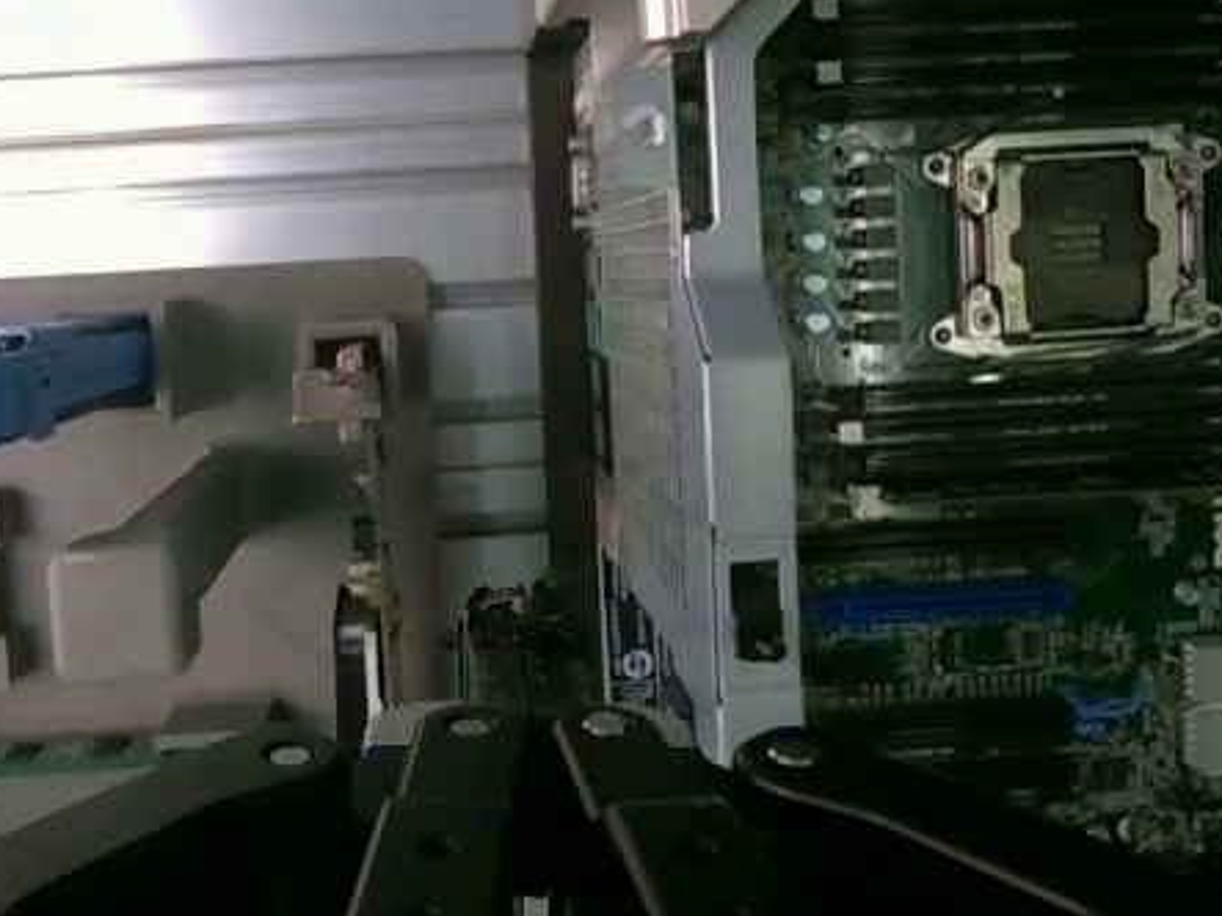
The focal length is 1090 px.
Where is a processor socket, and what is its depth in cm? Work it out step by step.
Location: (1079, 219)
Edge pixels: (958, 246), (1200, 238)
Apparent span = sqrt((1200 - 958)^2 + (246 - 238)^2) = 242 px
Real span: about 8.2 cm
Depth = focal length * real span / apparent span = 1090 * 8.2 / 242 = 36.9 cm
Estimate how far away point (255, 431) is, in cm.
36.8
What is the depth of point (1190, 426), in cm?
36.0
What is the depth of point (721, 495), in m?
0.21
